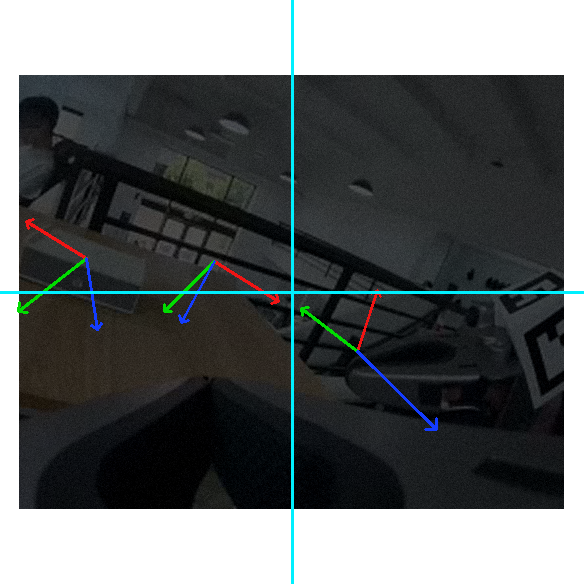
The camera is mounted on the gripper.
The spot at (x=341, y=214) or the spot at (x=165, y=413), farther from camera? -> the spot at (x=341, y=214)
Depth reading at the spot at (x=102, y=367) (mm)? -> 384 mm
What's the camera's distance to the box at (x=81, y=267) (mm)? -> 474 mm
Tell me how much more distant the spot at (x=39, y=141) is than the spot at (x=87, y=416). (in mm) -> 897 mm
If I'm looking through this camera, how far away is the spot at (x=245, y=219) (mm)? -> 1341 mm
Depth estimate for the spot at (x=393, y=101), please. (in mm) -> 4487 mm
